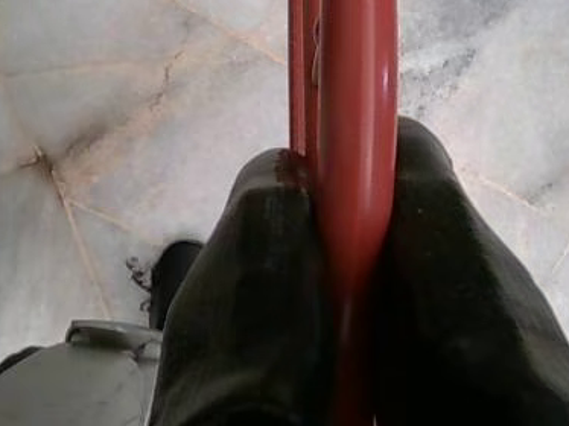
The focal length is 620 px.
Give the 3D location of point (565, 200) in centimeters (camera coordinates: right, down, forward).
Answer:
(30.9, -1.5, 68.8)

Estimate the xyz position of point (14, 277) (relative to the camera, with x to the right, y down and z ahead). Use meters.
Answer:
(-0.285, 0.068, 0.639)

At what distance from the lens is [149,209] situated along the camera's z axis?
0.645m

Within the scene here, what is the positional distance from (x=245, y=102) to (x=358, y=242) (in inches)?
23.17

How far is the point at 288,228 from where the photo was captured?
66 mm

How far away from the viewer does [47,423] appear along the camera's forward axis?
7.92 inches

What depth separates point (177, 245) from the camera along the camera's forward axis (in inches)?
25.57

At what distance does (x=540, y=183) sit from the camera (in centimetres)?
68.4

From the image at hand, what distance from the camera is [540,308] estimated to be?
6.3 cm

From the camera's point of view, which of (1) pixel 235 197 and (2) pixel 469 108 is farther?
(2) pixel 469 108

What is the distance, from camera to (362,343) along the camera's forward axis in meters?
0.069

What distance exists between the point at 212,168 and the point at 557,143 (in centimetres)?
37.9

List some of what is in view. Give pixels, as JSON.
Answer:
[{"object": "red hanger", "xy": [356, 26]}]

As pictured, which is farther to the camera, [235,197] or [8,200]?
[8,200]

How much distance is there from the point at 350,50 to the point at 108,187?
0.605 metres

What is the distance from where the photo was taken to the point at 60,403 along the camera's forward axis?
8.68 inches
